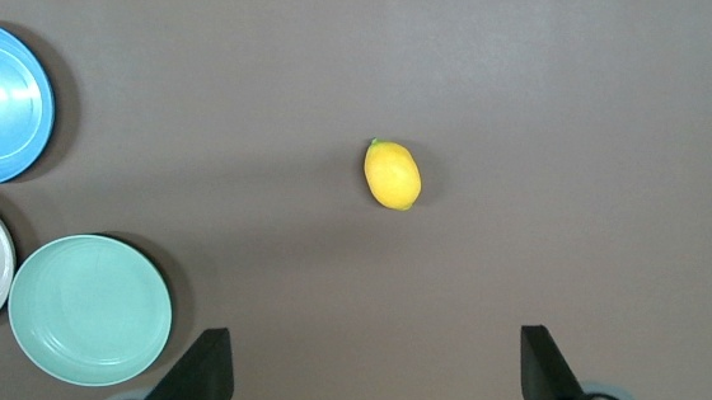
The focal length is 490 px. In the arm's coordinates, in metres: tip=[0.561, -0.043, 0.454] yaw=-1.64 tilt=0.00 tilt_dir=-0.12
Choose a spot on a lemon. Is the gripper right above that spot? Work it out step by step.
Lemon: pixel (390, 170)
Spot straight below the gripper: (397, 166)
Gap right in the image ≈ -0.008 m
Gap up in the image ≈ -0.006 m
Image right, in the arm's axes = (cos(yaw), sin(yaw)) = (cos(-1.64), sin(-1.64)) = (-0.069, -0.998)
Image up, in the arm's axes = (-sin(yaw), cos(yaw)) = (0.998, -0.069)
Move = gap right * image right + gap up * image up = -0.008 * (-0.069, -0.998) + (-0.006) * (0.998, -0.069) = (-0.005, 0.008) m
New position = tip + move = (0.561, -0.043) + (-0.005, 0.008) = (0.556, -0.035) m
Distance to move = sqrt((-0.005)^2 + 0.008^2) = 0.009 m
Lined up (within 0.02 m)? 0.009 < 0.02, so yes
